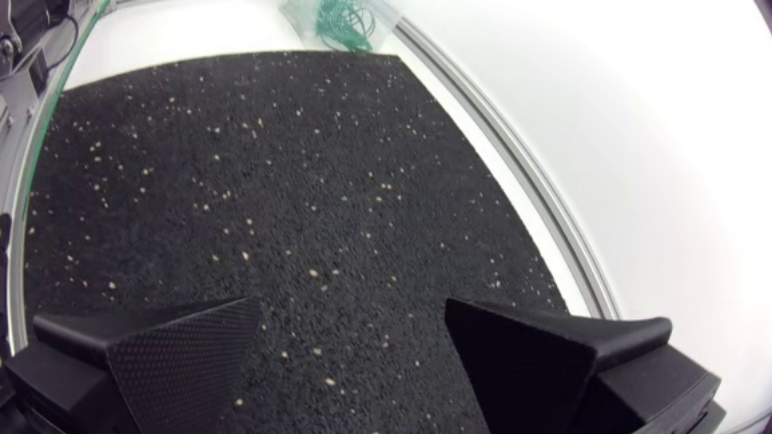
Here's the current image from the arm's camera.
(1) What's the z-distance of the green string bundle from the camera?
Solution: 0.439 meters
